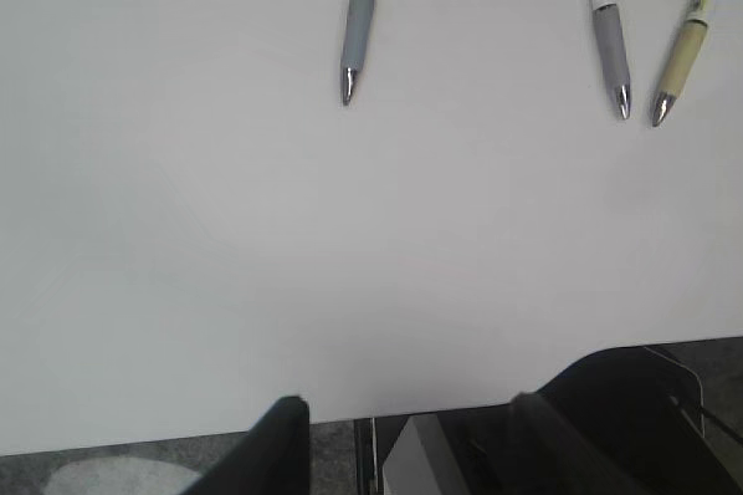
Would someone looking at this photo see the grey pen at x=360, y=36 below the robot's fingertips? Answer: No.
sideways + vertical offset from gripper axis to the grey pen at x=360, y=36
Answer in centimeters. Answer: In the tool frame, pointing the fingers straight at the grey pen at x=360, y=36 calls for a shift of 2.2 centimeters left and 7.5 centimeters up.
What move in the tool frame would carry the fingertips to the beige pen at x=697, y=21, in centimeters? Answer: It's 14.7 centimeters right, 8.2 centimeters up and 23.7 centimeters forward.
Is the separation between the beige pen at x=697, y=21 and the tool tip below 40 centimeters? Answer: yes
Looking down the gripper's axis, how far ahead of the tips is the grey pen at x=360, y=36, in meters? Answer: 0.217 meters forward.
